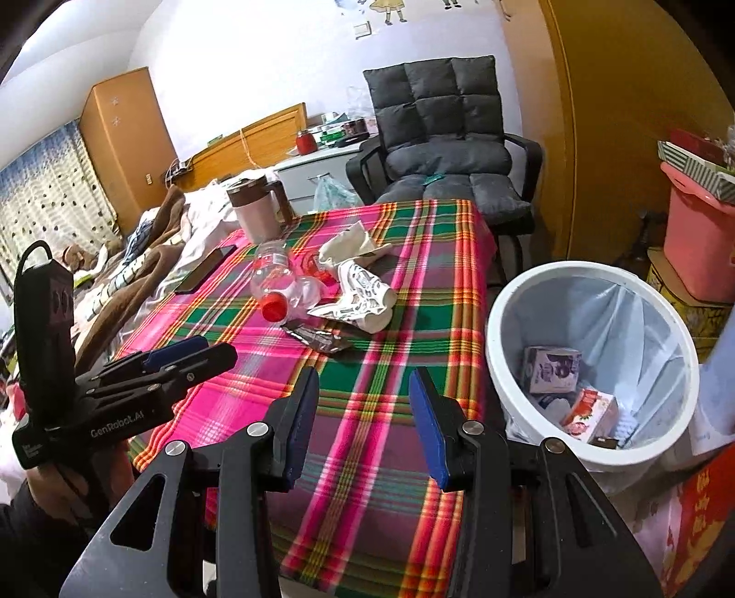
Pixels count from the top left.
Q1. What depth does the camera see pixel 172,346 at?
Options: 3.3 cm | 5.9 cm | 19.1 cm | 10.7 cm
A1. 19.1 cm

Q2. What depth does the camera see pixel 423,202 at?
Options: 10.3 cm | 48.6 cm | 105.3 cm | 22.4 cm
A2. 48.6 cm

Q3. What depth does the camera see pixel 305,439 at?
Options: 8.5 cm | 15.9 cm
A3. 8.5 cm

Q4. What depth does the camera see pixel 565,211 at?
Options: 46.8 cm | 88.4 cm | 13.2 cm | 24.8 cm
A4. 46.8 cm

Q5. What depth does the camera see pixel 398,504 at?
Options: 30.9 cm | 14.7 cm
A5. 14.7 cm

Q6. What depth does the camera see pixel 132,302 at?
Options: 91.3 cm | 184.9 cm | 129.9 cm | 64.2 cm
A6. 64.2 cm

